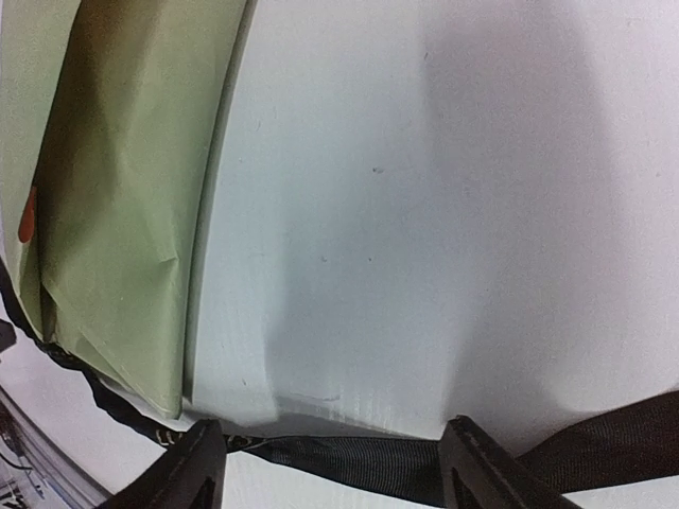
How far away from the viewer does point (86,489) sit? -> I'd say 9 inches.
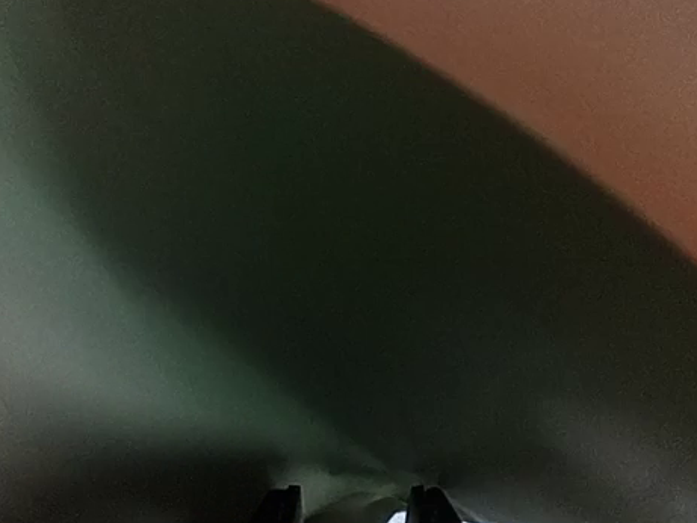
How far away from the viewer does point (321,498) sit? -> I'd say 4 inches.
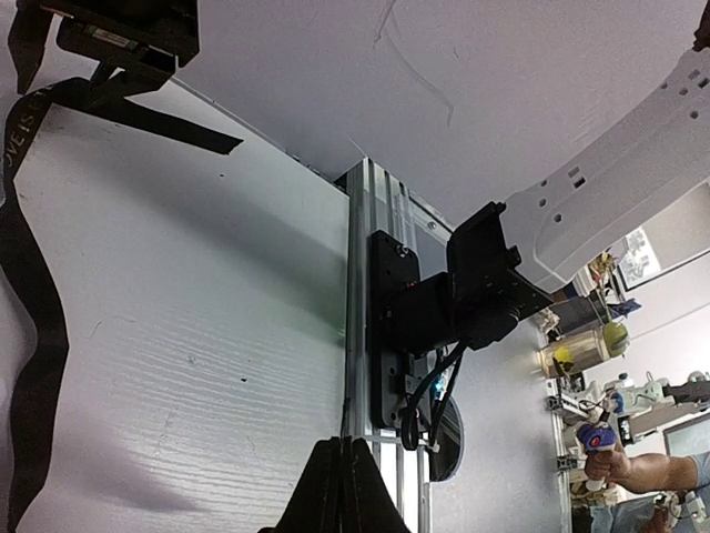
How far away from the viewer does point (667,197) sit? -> I'd say 7 inches.
